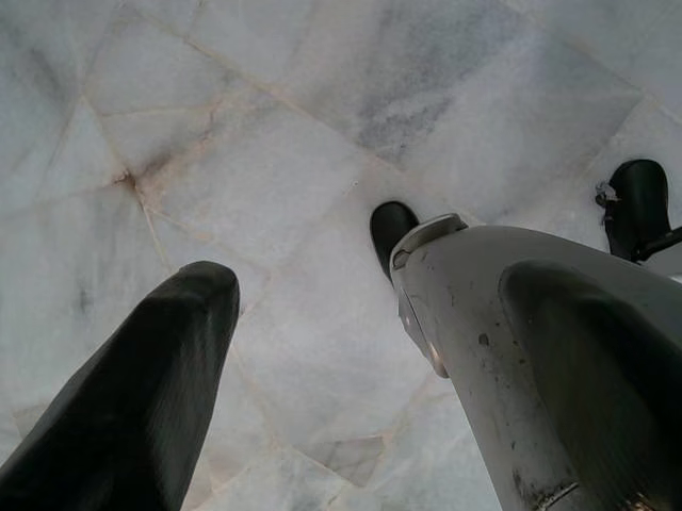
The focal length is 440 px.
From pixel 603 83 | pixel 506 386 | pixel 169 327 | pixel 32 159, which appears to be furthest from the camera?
pixel 32 159

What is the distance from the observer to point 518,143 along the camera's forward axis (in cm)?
57.6

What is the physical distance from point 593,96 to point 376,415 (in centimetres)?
54.0

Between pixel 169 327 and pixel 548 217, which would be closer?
pixel 169 327

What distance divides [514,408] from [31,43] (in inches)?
30.93

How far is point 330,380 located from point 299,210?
26.2 cm

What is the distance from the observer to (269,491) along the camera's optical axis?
2.320ft

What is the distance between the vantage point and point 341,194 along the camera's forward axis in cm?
61.0

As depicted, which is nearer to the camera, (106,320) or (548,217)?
(548,217)

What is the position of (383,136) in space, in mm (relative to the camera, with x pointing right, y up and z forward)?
(53, 163, 590)

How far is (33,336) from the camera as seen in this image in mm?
708

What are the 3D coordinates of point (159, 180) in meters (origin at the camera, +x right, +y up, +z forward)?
(-0.272, 0.111, 0.632)

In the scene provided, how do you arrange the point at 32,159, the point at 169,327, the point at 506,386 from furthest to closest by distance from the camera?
the point at 32,159, the point at 506,386, the point at 169,327

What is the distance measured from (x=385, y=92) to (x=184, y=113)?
0.928ft

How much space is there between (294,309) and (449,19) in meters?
0.449

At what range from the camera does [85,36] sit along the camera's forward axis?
604 mm

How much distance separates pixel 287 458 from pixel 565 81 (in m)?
0.684

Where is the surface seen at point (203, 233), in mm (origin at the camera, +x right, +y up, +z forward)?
(-210, 33, 640)

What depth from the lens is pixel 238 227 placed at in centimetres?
63.3

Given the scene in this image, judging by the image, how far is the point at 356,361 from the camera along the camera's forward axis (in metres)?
0.649

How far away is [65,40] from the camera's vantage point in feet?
1.995

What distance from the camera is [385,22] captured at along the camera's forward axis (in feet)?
1.846

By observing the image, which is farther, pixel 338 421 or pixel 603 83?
pixel 338 421
